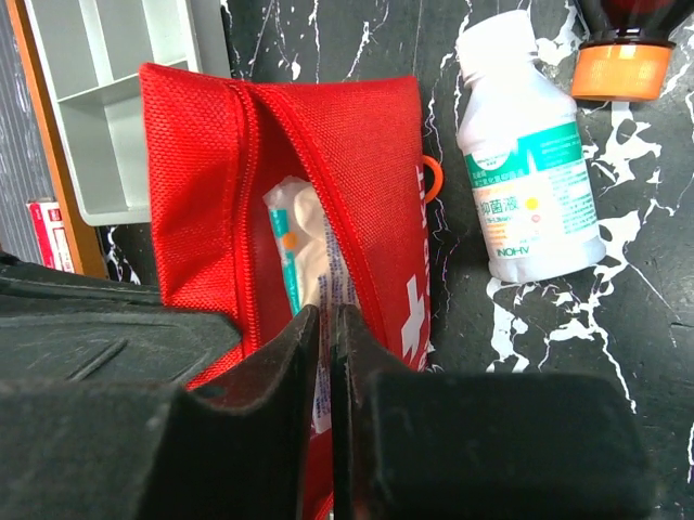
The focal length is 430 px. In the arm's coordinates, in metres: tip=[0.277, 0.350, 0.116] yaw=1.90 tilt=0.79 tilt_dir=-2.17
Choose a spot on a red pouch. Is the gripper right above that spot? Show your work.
Red pouch: pixel (225, 138)
Spot straight below the gripper: (324, 312)
Gap right in the picture ≈ -0.009 m
Gap up in the picture ≈ 0.058 m
Picture right, in the arm's axes = (cos(yaw), sin(yaw)) = (cos(1.90), sin(1.90)) = (-0.323, 0.946)
Picture up, in the arm's axes = (-sin(yaw), cos(yaw)) = (-0.946, -0.323)
Move = gap right × picture right + gap up × picture up = -0.009 × (-0.323, 0.946) + 0.058 × (-0.946, -0.323) = (-0.052, -0.027) m
Goal = tip + move = (0.277, 0.350) + (-0.052, -0.027) = (0.225, 0.323) m
Distance to move = √((-0.052)² + (-0.027)²) = 0.059 m
Lined up (within 0.02 m)? 0.059 ≥ 0.02, so no
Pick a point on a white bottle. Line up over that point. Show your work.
White bottle: pixel (518, 141)
Spot straight below the gripper: (324, 312)
Gap right in the picture ≈ 0.049 m
Gap up in the picture ≈ 0.058 m
Picture right, in the arm's axes = (cos(yaw), sin(yaw)) = (cos(1.90), sin(1.90)) = (-0.323, 0.946)
Picture up, in the arm's axes = (-sin(yaw), cos(yaw)) = (-0.946, -0.323)
Move = gap right × picture right + gap up × picture up = 0.049 × (-0.323, 0.946) + 0.058 × (-0.946, -0.323) = (-0.071, 0.028) m
Goal = tip + move = (0.277, 0.350) + (-0.071, 0.028) = (0.206, 0.378) m
Distance to move = √((-0.071)² + 0.028²) = 0.076 m
Lined up before moving (within 0.02 m)? 0.076 ≥ 0.02, so no
